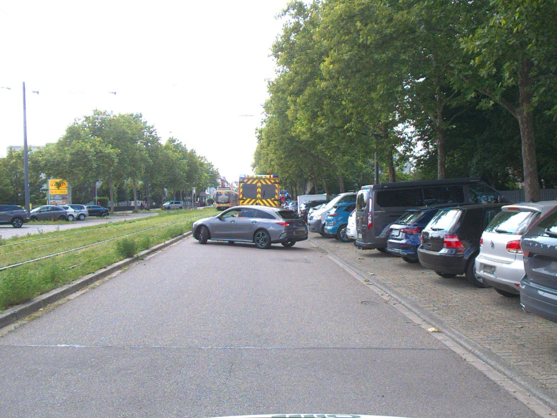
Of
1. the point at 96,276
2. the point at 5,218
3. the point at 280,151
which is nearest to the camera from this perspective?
the point at 96,276

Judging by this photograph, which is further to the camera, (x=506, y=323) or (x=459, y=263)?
(x=459, y=263)

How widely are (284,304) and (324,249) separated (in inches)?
421

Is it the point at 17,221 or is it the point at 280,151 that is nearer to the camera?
the point at 17,221

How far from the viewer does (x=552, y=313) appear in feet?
17.6

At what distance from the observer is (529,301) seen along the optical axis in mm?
5958

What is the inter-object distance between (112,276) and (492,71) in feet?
33.4

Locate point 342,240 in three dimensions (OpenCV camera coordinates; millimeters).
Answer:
(2583, 1236, 22752)

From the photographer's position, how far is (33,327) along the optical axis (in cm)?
701

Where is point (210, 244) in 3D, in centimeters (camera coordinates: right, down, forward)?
(-247, 123, 2050)

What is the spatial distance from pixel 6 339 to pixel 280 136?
51886mm

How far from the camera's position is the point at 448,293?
952 cm

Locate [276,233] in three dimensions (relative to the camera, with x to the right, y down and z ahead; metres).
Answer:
(-0.07, 0.80, 19.21)

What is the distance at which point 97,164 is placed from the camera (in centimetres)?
6974

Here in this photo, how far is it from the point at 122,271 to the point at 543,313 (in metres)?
9.02

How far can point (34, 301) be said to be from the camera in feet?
26.4

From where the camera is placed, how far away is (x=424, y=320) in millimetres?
7681

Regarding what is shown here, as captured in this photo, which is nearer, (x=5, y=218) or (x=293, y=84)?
(x=293, y=84)

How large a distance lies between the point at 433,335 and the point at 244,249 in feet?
40.3

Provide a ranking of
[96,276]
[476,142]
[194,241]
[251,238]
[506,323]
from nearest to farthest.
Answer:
[506,323] < [96,276] < [251,238] < [194,241] < [476,142]

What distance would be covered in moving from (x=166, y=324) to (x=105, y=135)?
6862 centimetres

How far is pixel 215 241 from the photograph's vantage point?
22.4 meters

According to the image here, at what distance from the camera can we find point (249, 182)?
29655 millimetres
